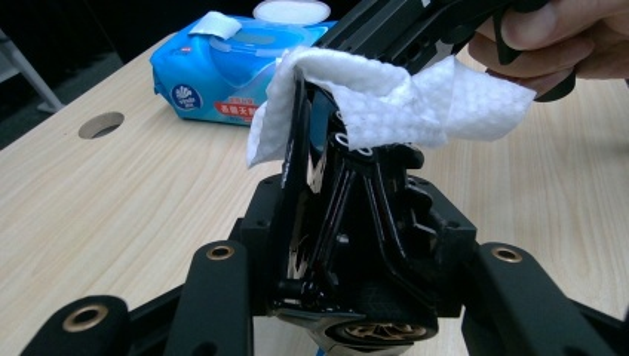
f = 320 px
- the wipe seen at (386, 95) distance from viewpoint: 78 mm
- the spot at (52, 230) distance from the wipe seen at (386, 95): 299 mm
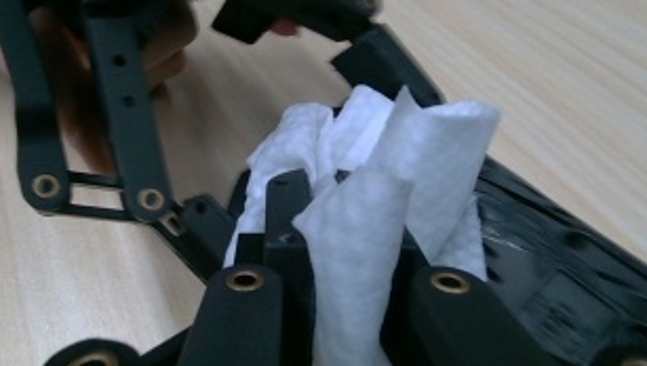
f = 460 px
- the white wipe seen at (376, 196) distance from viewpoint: 66 mm
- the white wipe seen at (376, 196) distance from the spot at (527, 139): 142 mm
